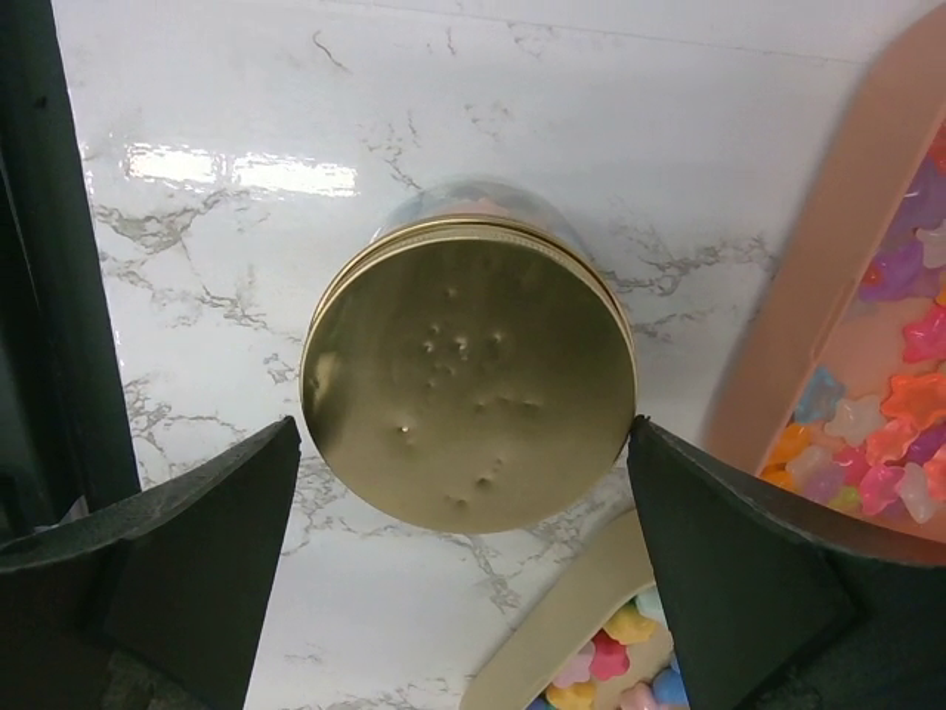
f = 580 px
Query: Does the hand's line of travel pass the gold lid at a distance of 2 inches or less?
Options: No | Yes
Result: Yes
